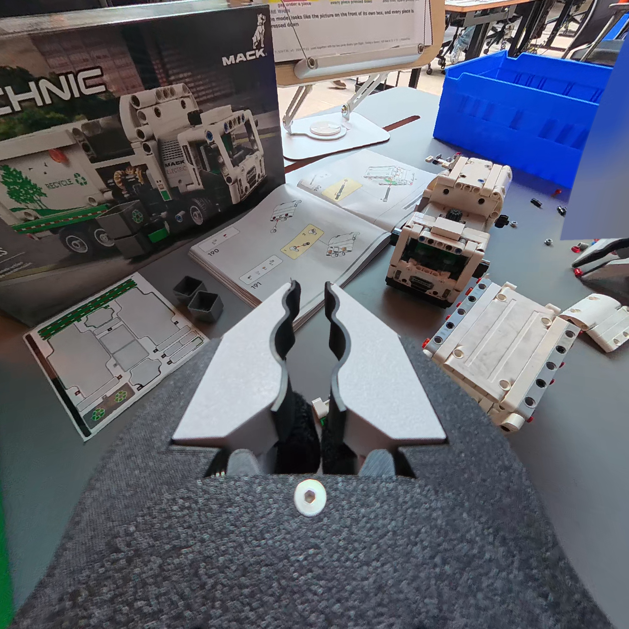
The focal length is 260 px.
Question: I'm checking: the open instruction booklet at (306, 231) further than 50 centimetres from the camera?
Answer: no

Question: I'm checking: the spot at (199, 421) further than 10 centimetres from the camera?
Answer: no

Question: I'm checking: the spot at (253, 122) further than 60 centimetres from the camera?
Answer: no

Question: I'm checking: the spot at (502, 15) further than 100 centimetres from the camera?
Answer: yes

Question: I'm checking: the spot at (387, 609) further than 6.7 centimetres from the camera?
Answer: no

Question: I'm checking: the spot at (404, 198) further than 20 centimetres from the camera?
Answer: yes

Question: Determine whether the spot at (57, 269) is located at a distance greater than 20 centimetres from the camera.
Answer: yes

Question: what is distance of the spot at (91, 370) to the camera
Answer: roughly 23.9 centimetres

